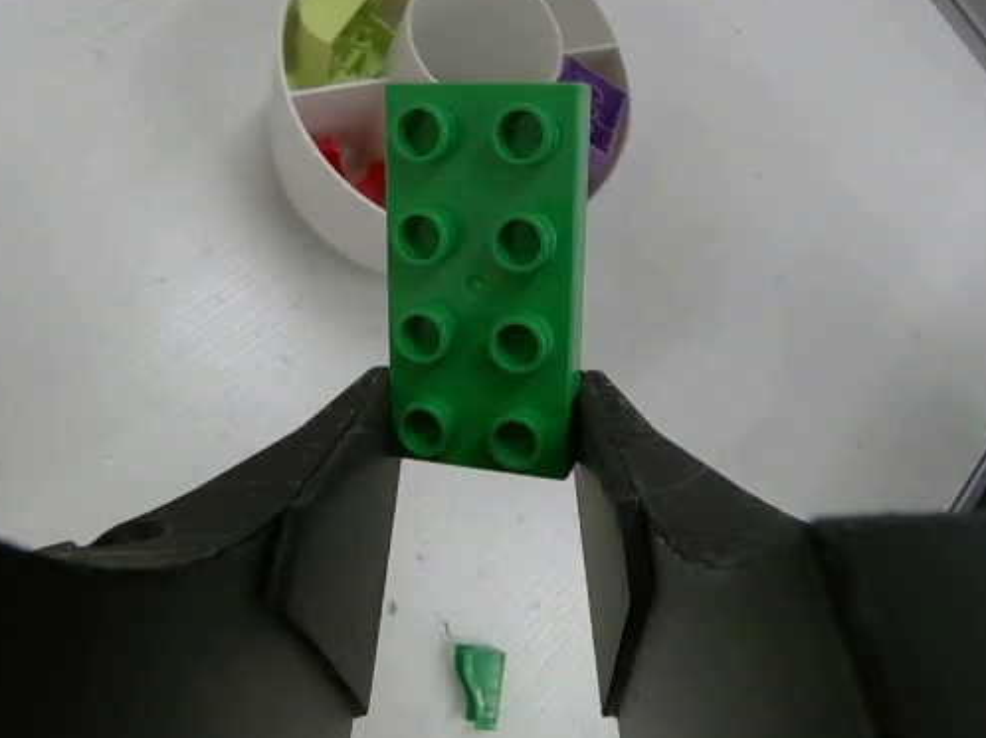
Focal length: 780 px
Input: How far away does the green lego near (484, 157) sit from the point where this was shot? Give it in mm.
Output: 123 mm
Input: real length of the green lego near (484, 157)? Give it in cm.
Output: 6.3 cm
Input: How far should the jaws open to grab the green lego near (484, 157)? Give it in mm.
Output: 32 mm
